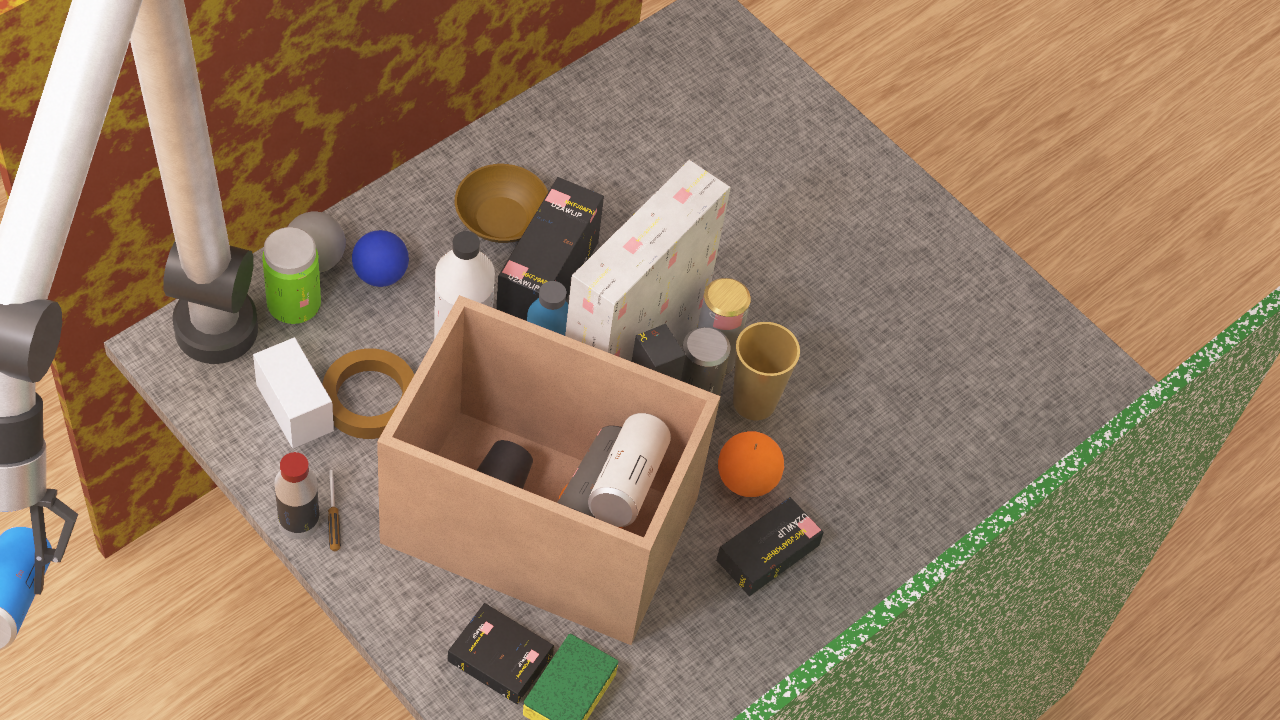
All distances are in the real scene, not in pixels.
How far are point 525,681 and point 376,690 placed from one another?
0.842m

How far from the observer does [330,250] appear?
252.8 cm

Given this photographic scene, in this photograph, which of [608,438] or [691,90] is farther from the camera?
[691,90]

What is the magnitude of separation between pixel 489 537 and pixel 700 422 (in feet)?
0.831

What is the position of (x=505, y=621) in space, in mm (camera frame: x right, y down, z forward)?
(-144, 280, 2319)

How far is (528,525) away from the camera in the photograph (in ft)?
7.286

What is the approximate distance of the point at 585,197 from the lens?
2.549m

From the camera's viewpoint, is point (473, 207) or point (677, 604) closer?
point (677, 604)

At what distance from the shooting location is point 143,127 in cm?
249.4

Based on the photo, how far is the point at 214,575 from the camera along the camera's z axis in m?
3.151

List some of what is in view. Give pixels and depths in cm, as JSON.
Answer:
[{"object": "box", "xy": [651, 266], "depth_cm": 229.3}]

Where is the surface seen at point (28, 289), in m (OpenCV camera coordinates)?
(-0.523, -0.060, 1.854)

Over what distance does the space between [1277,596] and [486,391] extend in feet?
4.817

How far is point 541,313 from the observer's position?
2415mm

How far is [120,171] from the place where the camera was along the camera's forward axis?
252.2cm

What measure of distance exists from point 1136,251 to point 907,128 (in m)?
0.441

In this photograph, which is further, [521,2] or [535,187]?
[521,2]

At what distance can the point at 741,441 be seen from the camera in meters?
2.423
